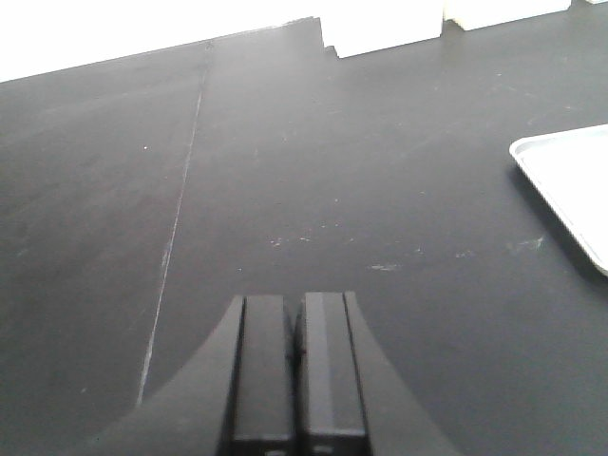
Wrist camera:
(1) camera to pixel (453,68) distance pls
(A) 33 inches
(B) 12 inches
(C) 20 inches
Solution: C
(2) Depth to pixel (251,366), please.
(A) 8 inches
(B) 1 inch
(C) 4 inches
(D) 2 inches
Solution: C
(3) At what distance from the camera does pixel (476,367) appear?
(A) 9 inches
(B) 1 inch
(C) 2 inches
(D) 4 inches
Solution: A
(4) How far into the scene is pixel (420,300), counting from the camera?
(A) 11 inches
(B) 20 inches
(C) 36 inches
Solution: A
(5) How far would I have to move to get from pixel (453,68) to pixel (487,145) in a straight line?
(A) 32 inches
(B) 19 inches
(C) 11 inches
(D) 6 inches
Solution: D
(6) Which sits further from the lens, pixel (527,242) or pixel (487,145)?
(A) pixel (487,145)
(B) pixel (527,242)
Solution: A
